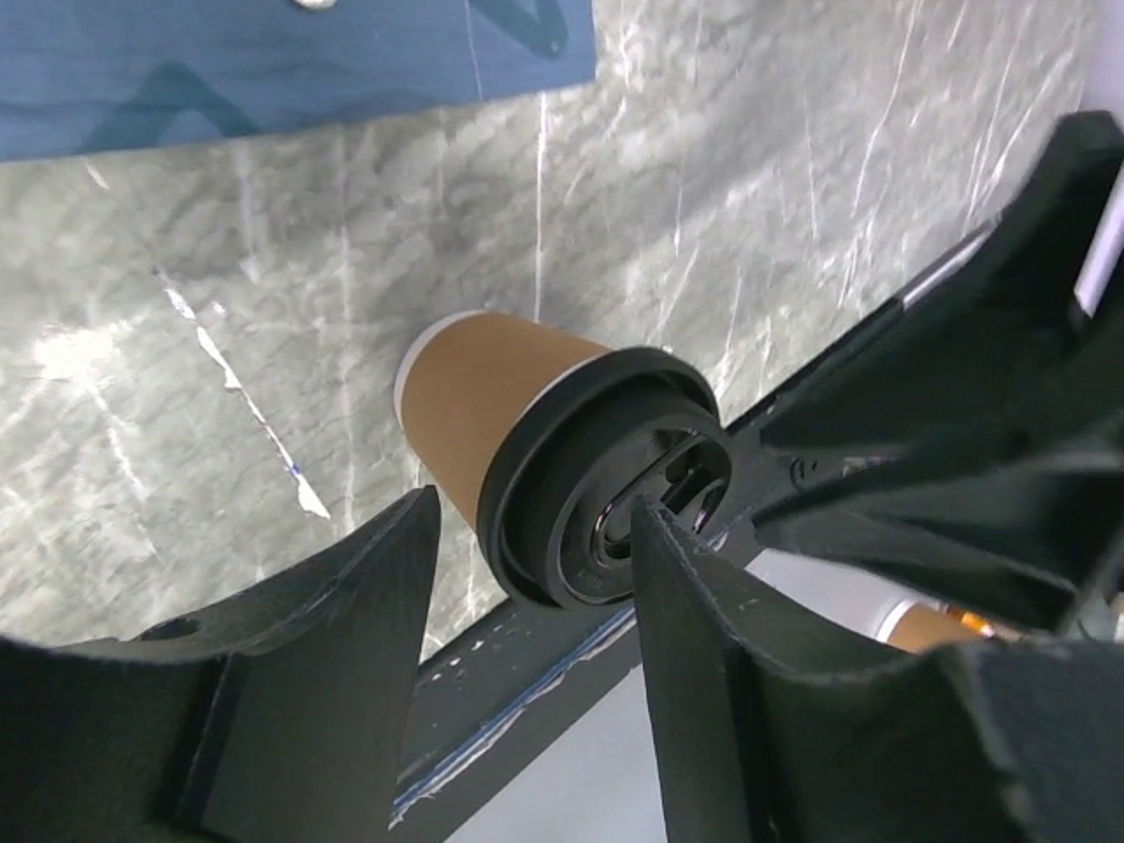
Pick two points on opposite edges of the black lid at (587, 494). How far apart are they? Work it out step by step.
True span: about 8.4 cm
Edges: (496, 575), (708, 388)
Span in pixels = sqrt((708 - 496)^2 + (575 - 388)^2) = 283 px
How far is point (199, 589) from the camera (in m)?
0.243
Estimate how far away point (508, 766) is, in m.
0.395
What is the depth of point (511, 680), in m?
0.371
